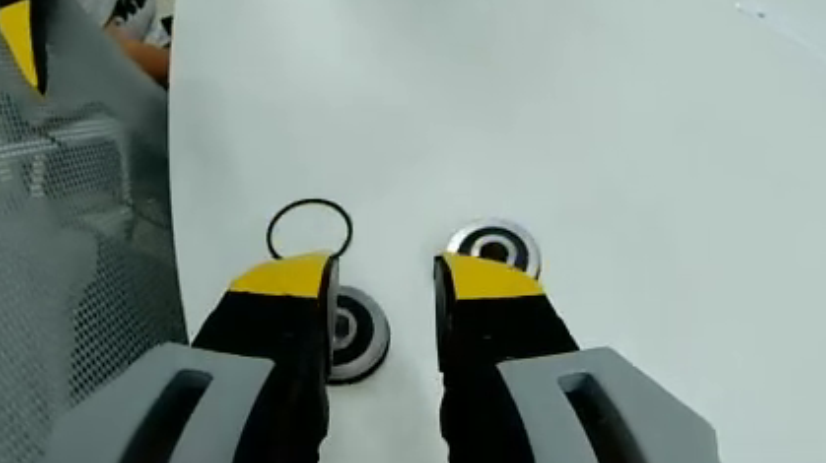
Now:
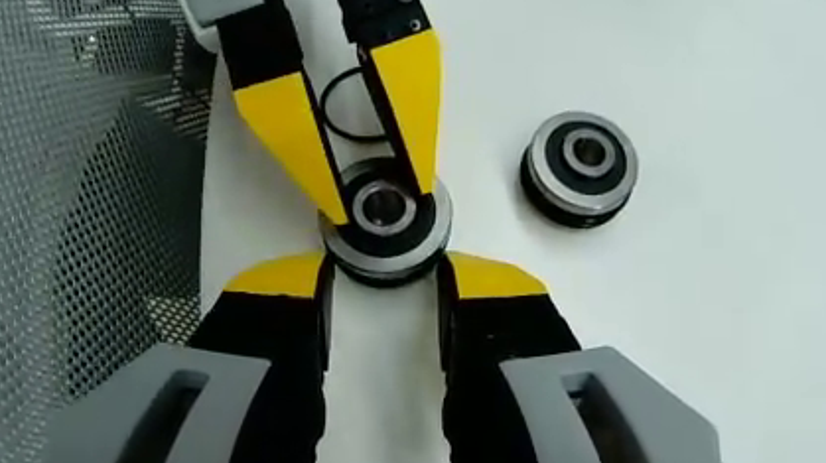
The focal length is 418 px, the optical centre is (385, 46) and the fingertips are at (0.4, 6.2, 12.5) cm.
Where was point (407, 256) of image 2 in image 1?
[357, 361]
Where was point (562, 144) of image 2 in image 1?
[471, 249]
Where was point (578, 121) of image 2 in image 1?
[484, 228]
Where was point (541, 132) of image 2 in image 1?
[454, 240]
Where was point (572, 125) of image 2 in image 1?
[479, 232]
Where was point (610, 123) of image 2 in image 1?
[511, 225]
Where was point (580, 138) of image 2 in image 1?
[486, 243]
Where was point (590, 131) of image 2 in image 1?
[494, 235]
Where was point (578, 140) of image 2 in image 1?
[484, 245]
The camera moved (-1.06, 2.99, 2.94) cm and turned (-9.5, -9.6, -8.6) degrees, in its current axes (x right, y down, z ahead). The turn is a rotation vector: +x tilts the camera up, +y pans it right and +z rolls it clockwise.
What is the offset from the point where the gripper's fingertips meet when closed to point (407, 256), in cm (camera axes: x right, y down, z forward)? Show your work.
Match in image 1: (357, 361)
Lens distortion: too large to triangulate
Depth ≈ 11.1 cm
Right of the camera ≈ 0.6 cm
Down from the camera ≈ 6.1 cm
Offset = (right, down, depth) - fingertips = (0.6, 6.1, 11.1) - (0.4, 6.2, 12.5) = (0.2, -0.1, -1.4) cm
Between the fingers? yes
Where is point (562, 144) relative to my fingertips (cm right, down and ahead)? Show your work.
Match in image 1: (471, 249)
Lens distortion: too large to triangulate
Depth ≈ 13.1 cm
Right of the camera ≈ 6.0 cm
Down from the camera ≈ 3.3 cm
Offset = (right, down, depth) - fingertips = (6.0, 3.3, 13.1) - (0.4, 6.2, 12.5) = (5.6, -2.9, 0.6) cm
Between the fingers? no
